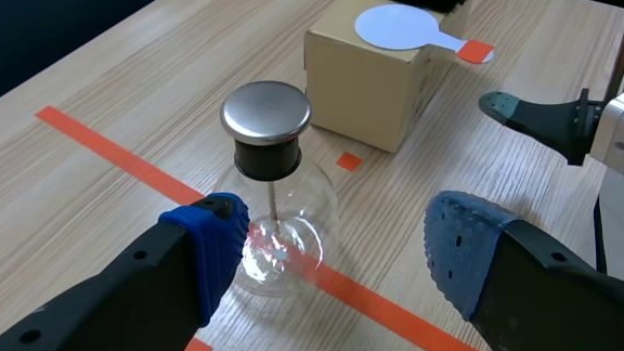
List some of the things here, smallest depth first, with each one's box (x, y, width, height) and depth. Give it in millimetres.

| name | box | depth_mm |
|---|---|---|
| glass bottle | [214, 81, 124, 216] | 272 |
| white paper tag | [354, 3, 112, 49] | 355 |

